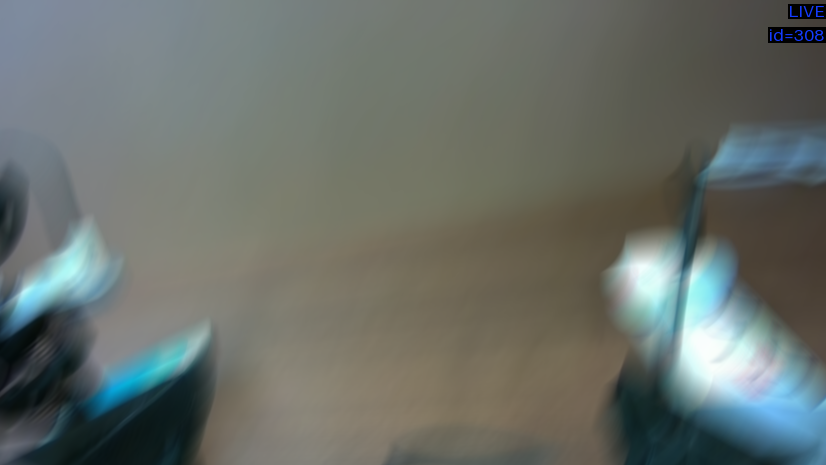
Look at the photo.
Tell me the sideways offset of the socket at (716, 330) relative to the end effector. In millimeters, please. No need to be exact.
It's 216mm to the right.

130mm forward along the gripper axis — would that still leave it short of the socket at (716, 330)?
yes

